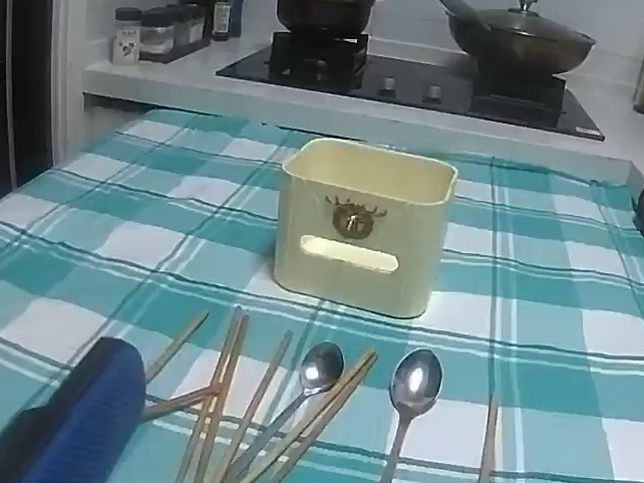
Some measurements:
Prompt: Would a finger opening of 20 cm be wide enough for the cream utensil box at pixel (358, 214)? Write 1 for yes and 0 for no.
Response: 1

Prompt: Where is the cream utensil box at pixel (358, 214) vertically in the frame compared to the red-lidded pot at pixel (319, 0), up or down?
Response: down

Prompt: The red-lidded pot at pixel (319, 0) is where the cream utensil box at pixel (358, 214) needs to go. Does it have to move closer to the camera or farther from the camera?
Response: farther

